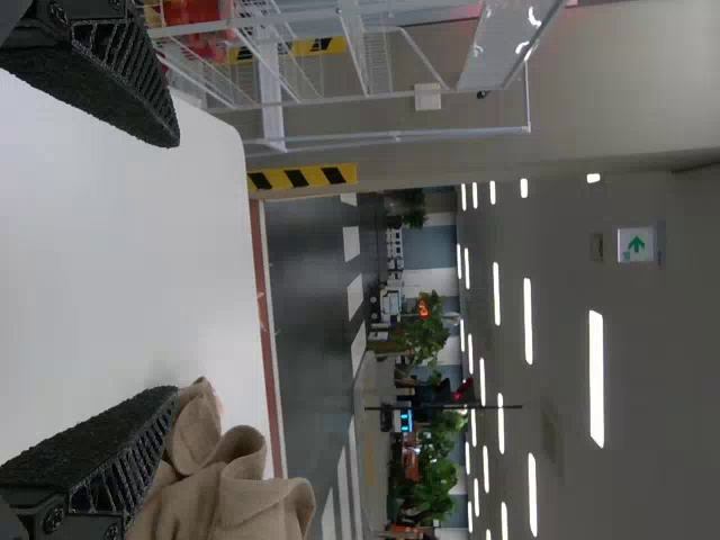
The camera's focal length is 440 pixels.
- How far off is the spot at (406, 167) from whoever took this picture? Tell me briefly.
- Maybe 2.14 m.
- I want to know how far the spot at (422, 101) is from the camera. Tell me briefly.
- Roughly 2.09 m from the viewpoint.
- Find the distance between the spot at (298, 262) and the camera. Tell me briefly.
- 4.15 m.
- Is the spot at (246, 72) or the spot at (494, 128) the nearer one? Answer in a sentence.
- The spot at (494, 128) is nearer the lens.
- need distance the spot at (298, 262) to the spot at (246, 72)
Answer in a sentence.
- It's about 2.20 m.
